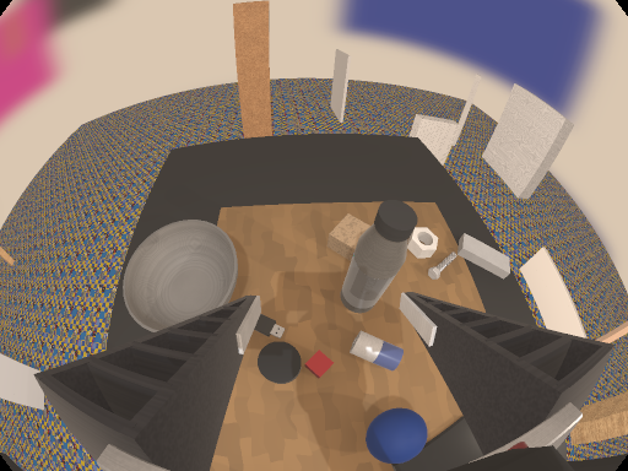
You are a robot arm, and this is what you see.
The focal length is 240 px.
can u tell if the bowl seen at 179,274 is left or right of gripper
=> I'm going with left.
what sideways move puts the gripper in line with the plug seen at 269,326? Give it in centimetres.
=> Estimate: 5.4 centimetres left.
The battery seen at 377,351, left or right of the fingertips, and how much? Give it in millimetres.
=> I'd say 54 millimetres right.
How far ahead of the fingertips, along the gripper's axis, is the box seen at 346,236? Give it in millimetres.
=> Something like 182 millimetres.
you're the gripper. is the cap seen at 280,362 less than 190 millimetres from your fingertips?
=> yes
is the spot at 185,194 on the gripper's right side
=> no
